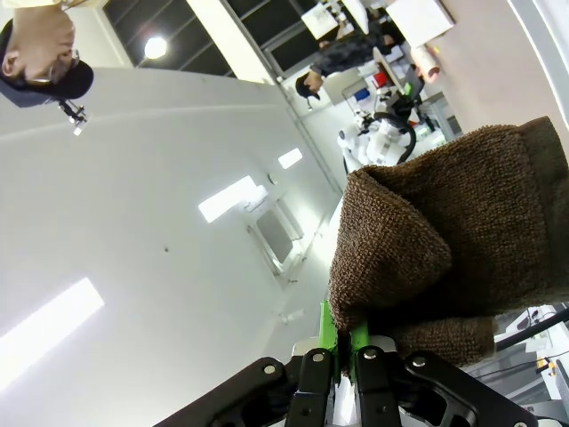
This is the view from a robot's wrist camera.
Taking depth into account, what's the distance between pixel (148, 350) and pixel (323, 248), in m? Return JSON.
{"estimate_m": 2.99}
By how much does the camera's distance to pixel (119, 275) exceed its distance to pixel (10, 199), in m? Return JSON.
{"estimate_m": 0.45}
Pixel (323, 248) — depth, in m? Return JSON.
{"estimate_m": 4.28}
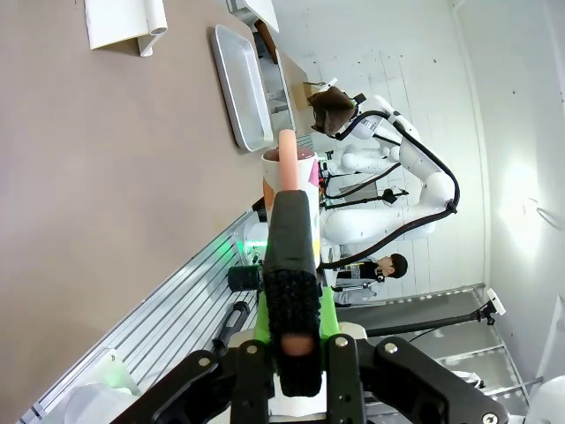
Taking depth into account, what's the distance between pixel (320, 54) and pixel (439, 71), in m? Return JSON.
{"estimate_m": 1.39}
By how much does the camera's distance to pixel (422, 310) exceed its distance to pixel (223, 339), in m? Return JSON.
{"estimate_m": 2.82}
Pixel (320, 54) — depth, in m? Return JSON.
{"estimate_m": 3.28}
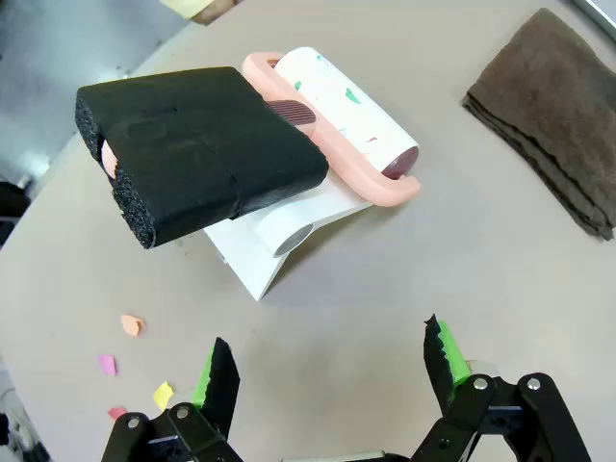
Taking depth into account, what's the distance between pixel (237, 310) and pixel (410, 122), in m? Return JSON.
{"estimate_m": 0.19}
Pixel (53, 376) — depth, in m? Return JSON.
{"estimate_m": 0.27}
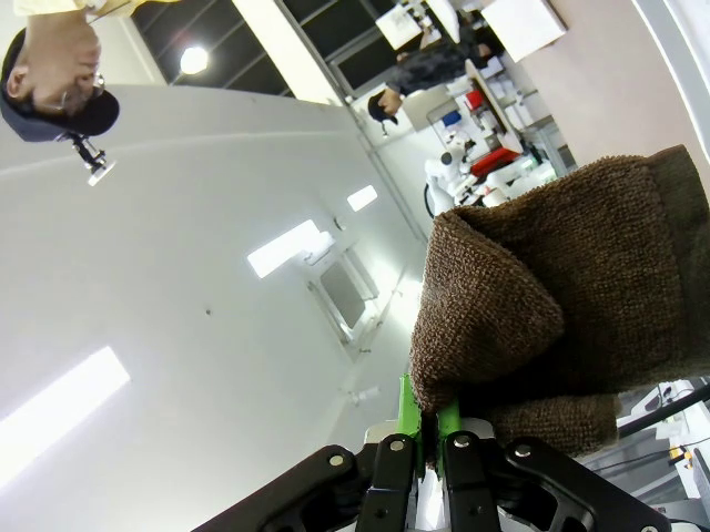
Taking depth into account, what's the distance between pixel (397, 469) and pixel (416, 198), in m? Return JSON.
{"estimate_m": 6.16}
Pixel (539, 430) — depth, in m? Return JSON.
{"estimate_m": 0.11}
